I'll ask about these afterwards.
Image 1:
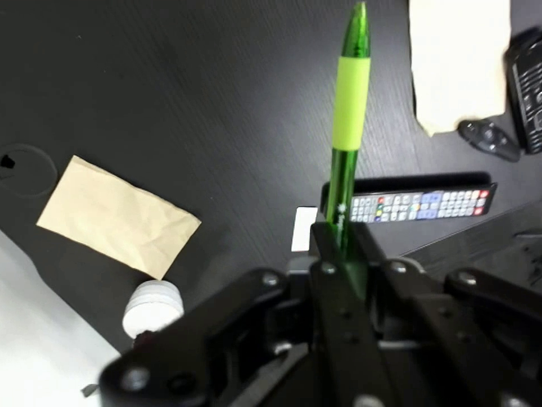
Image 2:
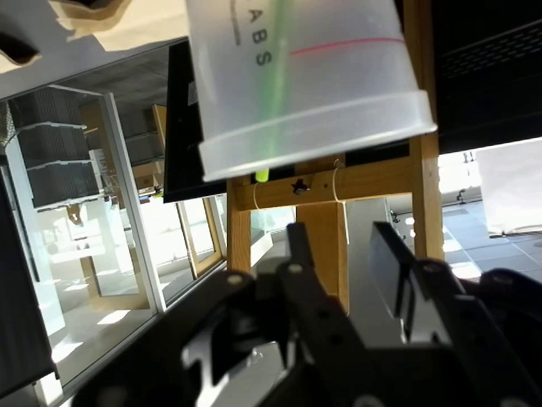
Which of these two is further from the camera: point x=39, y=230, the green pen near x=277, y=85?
point x=39, y=230

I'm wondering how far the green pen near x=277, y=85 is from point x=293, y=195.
77.3 cm

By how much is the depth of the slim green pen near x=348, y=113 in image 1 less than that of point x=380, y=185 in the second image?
60.4 cm

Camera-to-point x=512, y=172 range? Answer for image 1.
55.0 cm

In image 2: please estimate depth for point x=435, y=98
71.5 cm

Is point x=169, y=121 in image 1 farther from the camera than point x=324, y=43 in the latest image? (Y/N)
Y

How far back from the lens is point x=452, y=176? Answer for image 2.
637.6 cm

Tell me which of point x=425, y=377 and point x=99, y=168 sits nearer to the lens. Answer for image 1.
point x=425, y=377

